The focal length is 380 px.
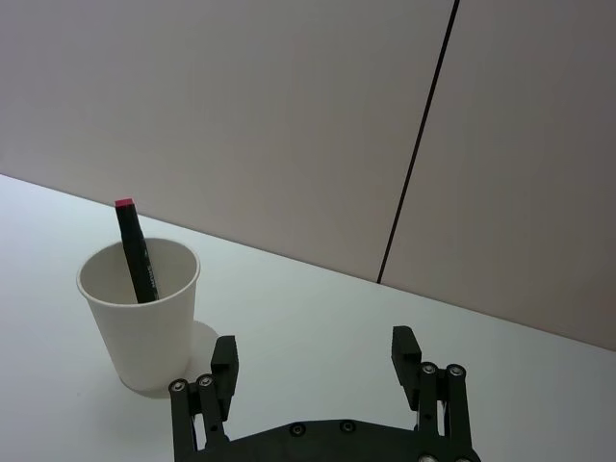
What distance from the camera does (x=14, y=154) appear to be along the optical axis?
1.910 ft

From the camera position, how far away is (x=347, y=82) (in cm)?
39.0

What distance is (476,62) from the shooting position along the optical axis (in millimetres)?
345

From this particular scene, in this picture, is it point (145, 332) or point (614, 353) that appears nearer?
point (145, 332)

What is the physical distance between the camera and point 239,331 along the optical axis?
0.40m

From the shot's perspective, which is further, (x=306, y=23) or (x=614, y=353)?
(x=614, y=353)

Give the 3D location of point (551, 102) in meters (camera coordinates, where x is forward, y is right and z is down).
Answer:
(0.341, 0.223, -0.117)

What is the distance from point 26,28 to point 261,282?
43.1 centimetres

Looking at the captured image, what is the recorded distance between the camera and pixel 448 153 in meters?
0.39

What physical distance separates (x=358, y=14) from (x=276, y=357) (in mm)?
342

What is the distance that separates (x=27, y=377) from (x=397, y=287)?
0.40 m

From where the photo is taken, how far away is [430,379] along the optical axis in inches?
5.86

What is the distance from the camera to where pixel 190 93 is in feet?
1.48

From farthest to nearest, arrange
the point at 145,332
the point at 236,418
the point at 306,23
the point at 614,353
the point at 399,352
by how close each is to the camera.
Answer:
the point at 614,353 > the point at 306,23 > the point at 236,418 > the point at 145,332 > the point at 399,352

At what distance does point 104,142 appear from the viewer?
1.723 feet

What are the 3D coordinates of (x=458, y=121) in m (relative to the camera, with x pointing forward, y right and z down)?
(0.375, 0.152, -0.109)

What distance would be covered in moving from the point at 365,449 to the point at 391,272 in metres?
0.39

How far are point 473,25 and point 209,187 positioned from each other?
1.154 ft

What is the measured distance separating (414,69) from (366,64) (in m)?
0.05

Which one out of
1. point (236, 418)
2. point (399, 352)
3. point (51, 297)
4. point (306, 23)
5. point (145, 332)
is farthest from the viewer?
point (51, 297)

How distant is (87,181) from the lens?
57.0 centimetres

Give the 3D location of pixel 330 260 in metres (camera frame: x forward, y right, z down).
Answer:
(0.507, 0.034, 0.038)

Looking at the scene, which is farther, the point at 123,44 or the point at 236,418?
the point at 123,44
